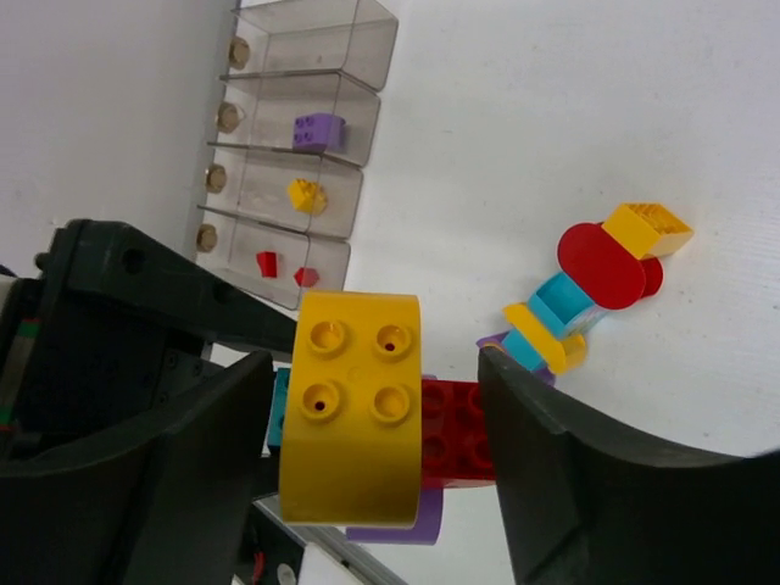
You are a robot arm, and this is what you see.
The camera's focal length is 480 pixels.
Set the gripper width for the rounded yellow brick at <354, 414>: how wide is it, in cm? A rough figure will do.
3 cm

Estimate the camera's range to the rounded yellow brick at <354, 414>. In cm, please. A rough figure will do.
About 11 cm from the camera.

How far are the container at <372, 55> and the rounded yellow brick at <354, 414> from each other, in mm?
About 449 mm.

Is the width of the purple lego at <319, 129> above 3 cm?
yes

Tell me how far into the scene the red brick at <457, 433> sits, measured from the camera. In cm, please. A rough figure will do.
That's 14 cm.

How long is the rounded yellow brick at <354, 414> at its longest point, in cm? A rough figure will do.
I'd guess 6 cm.

